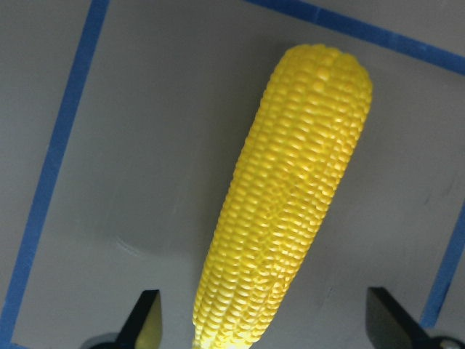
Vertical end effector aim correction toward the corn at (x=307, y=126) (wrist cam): up
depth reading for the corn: 14.7 cm
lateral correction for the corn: 2.0 cm to the right
